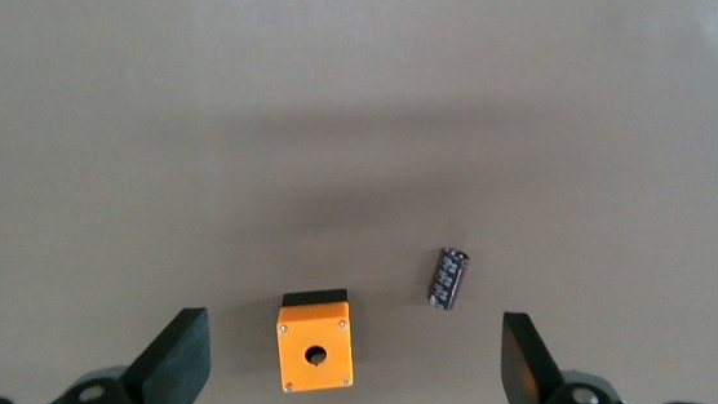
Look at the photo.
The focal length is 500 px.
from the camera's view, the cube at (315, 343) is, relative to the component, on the left.
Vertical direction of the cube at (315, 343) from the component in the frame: down
